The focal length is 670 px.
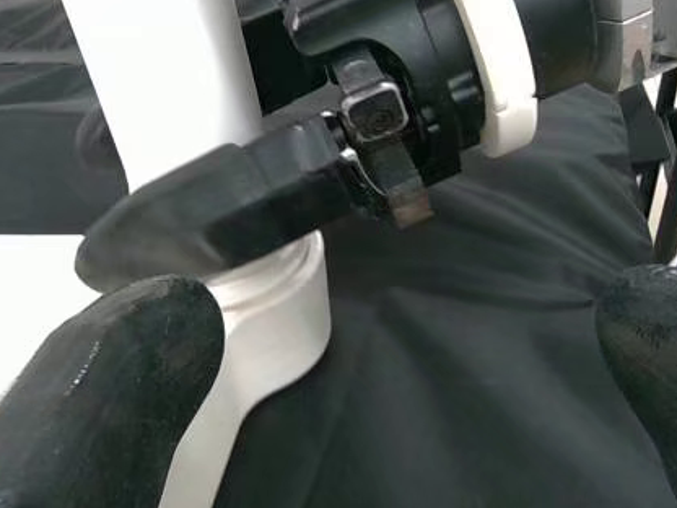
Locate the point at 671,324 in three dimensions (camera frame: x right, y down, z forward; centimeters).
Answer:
(4.1, 0.9, 8.0)

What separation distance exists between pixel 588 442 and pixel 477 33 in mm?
105

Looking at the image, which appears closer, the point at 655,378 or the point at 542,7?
the point at 655,378

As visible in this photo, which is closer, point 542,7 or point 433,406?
point 542,7

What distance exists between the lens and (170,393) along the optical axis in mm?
82

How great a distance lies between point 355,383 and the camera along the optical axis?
0.196 metres

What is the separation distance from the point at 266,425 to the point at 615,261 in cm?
12.9

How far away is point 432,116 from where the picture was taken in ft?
0.446

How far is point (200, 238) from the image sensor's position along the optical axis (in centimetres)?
13.0

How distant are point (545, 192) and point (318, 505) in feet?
0.509

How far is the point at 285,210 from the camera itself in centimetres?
13.0

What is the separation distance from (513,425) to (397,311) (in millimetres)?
57

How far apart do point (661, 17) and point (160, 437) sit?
0.434 ft

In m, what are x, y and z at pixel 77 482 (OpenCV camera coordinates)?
(-0.024, 0.021, 0.061)

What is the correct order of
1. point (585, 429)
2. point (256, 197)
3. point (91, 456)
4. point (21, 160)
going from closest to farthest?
point (91, 456) → point (256, 197) → point (585, 429) → point (21, 160)

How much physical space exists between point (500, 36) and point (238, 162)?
0.056 metres

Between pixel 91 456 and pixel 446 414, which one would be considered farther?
pixel 446 414

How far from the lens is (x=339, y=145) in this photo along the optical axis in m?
0.129

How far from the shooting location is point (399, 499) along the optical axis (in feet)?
0.538

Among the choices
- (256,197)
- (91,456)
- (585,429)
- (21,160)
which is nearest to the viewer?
(91,456)

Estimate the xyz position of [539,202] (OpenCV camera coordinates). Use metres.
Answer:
(0.078, -0.020, 0.257)

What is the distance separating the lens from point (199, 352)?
9.2 centimetres

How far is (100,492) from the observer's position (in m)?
0.063
